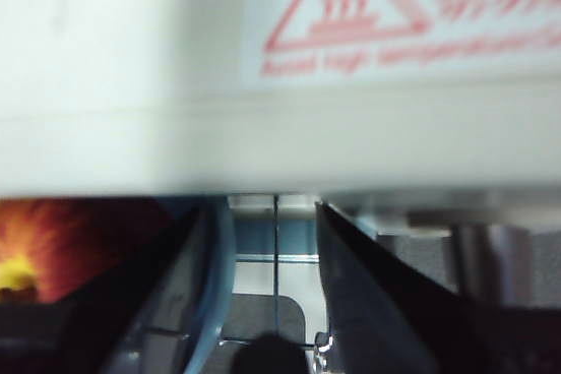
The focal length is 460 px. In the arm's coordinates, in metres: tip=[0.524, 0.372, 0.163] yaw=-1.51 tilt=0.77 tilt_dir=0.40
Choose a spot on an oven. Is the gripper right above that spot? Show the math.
Oven: pixel (84, 39)
Where the gripper would land: (263, 217)
Offset right in the picture ≈ -0.010 m
Offset up in the picture ≈ 0.019 m
Picture right, in the arm's axes = (cos(yaw), sin(yaw)) = (cos(-1.51), sin(-1.51)) = (0.061, -0.998)
Picture up, in the arm's axes = (-sin(yaw), cos(yaw)) = (0.998, 0.061)
Move = offset right × picture right + offset up × picture up = -0.010 × (0.061, -0.998) + 0.019 × (0.998, 0.061) = (0.018, 0.011) m
New position = tip + move = (0.524, 0.372) + (0.018, 0.011) = (0.542, 0.383) m
Length of the move = √(0.018² + 0.011²) = 0.021 m
Lined up (within 0.02 m)? 0.021 ≥ 0.02, so no
